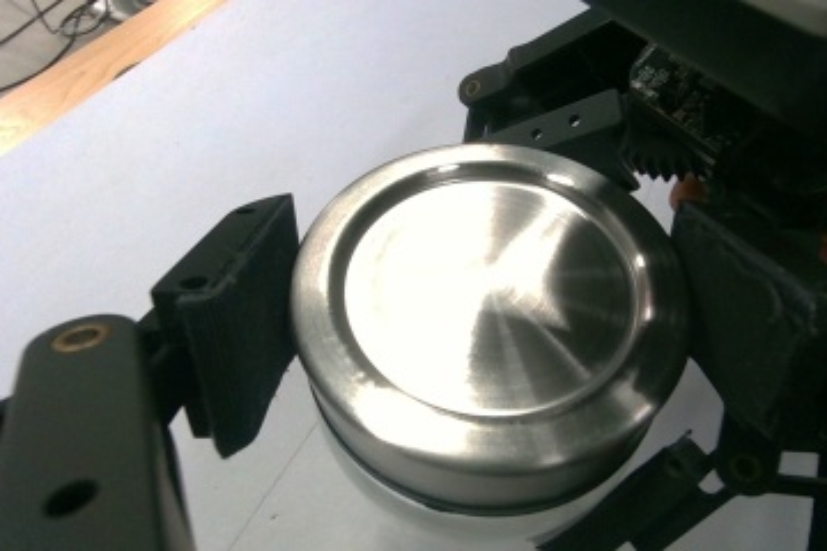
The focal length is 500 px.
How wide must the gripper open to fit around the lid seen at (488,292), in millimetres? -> Approximately 67 mm.
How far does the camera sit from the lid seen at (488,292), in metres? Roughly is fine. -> Approximately 0.09 m.
